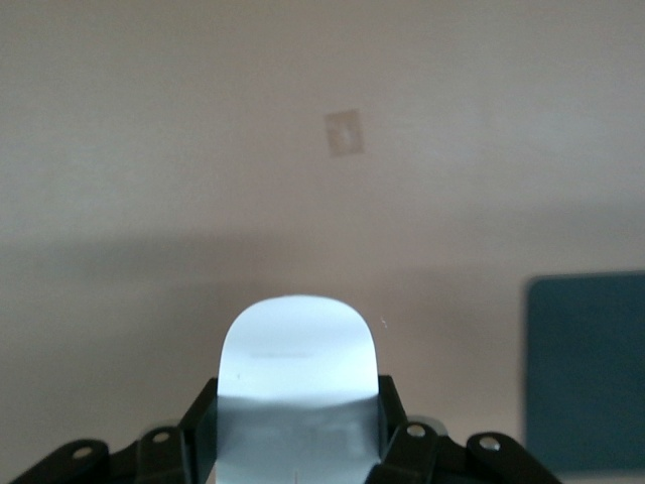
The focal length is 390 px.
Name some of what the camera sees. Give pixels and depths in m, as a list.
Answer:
- white mouse (298, 353): 0.141 m

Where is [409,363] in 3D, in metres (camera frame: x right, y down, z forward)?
(0.061, 0.084, 0.281)

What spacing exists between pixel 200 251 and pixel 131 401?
124 mm

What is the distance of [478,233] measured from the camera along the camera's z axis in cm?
27.0

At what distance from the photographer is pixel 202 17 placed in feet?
0.829

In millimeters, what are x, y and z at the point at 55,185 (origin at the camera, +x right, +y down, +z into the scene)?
(-185, -42, 265)

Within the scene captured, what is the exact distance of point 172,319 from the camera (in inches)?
10.89

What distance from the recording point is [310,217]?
0.881 ft

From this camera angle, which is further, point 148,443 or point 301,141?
point 301,141

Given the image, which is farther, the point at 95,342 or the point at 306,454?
the point at 95,342

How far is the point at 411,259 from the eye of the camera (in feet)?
0.894

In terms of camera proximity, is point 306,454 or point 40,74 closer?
point 306,454

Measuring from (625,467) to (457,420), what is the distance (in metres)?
0.132

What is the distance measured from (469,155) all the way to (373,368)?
18.1 cm

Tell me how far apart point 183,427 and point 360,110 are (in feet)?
0.701

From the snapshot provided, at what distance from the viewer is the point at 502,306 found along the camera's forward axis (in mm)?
276

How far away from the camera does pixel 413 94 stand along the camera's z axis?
0.850 ft

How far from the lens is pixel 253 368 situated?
0.139m
